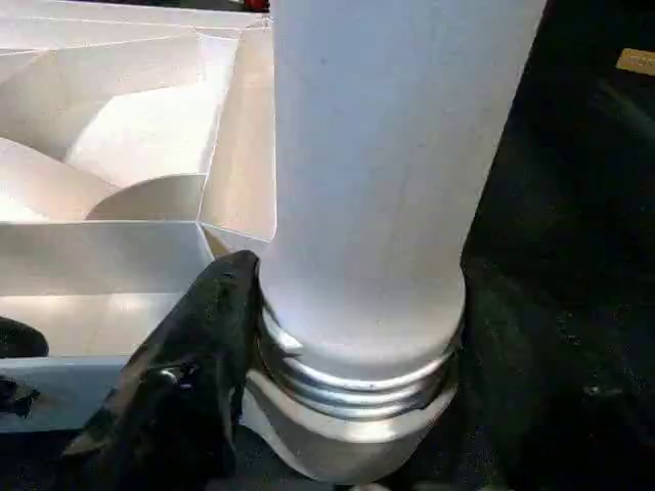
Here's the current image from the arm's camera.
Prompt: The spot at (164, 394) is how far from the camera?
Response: about 2.4 inches

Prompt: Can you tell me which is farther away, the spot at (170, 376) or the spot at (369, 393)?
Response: the spot at (369, 393)

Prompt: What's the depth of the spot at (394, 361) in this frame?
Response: about 3.2 inches

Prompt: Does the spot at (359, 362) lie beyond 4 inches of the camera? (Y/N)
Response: N

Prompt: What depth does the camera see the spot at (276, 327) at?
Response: about 3.4 inches

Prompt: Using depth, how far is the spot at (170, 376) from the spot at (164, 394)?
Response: about 0.1 inches

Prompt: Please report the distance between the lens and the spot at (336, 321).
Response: about 3.2 inches

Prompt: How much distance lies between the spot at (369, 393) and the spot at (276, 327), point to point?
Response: about 0.9 inches

